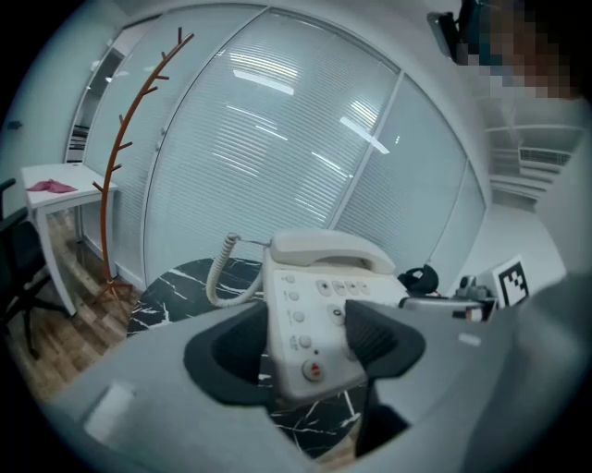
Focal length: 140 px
(1) For this image, determine the depth of point (x=335, y=280). [metres]
Solution: 0.120 meters.
(2) Which is the far one, point (x=407, y=250) or point (x=264, y=329)?
Solution: The farther one is point (x=407, y=250).
(3) Tell me the distance between the camera and point (x=204, y=211). [metres]
Solution: Maybe 0.708 meters.
